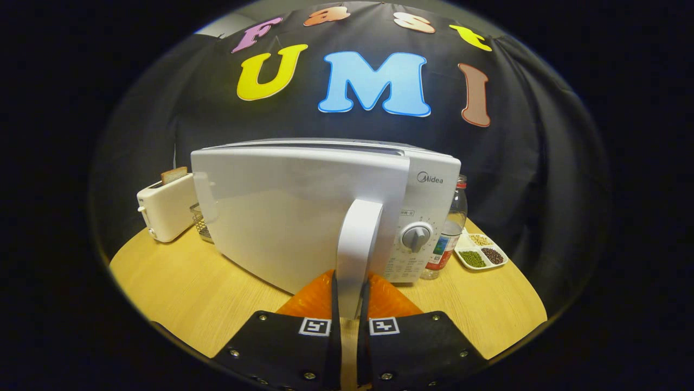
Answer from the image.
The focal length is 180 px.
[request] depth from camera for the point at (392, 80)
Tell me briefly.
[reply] Approximately 0.435 m.
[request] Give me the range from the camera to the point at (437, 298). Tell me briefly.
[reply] Estimated at 0.233 m.
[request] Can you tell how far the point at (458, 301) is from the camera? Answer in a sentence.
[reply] I'd estimate 0.218 m.
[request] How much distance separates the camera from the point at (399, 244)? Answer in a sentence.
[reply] That's 0.214 m.
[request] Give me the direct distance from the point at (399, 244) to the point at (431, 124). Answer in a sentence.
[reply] It's about 0.485 m.
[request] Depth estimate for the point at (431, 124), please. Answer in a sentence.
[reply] Its depth is about 0.483 m.
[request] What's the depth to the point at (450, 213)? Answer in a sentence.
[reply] The depth is 0.227 m.
